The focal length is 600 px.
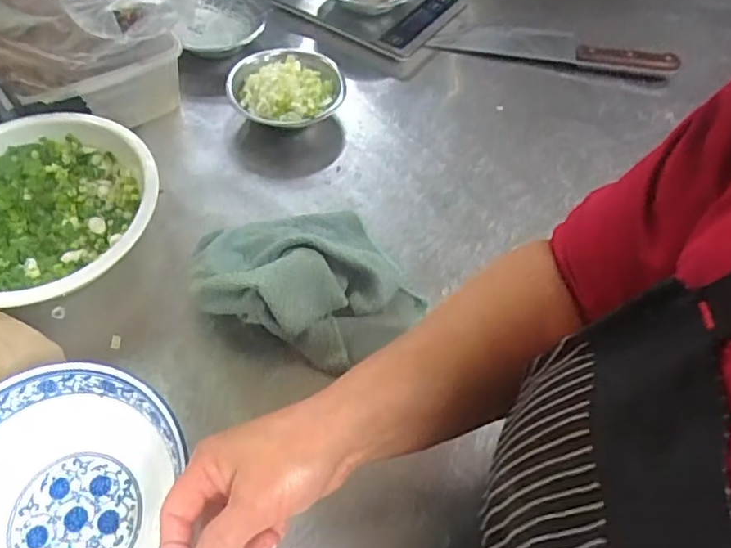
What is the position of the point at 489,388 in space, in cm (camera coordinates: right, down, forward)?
(6.9, 6.5, 36.8)

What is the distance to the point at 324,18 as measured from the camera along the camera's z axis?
76.7 centimetres

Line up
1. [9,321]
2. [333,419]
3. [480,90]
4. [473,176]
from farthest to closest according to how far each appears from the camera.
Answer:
1. [480,90]
2. [473,176]
3. [9,321]
4. [333,419]

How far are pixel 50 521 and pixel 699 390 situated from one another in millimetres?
402

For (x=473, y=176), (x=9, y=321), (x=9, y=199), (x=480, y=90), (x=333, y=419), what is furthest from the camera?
(x=480, y=90)

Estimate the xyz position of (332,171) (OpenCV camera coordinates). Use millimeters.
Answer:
(-35, -108, 624)

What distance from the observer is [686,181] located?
0.879 ft

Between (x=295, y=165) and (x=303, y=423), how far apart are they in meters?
0.370

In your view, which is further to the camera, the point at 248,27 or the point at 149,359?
the point at 248,27

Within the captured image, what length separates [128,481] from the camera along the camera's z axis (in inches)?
16.77

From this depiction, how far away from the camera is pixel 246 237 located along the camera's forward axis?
0.513 m

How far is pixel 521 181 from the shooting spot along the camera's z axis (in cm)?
62.6

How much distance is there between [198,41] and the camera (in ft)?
2.310

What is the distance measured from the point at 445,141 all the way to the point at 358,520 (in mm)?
398

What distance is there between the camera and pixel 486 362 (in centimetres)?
35.5

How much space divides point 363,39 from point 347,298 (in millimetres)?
400

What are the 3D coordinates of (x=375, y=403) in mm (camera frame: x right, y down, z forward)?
(4, 69, 335)

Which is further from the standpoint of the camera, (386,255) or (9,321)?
(386,255)

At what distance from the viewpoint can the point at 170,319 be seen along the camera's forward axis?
513 mm

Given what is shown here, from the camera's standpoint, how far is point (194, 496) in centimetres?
32.0

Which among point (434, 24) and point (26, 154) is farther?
point (434, 24)

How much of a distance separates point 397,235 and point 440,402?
26.3cm
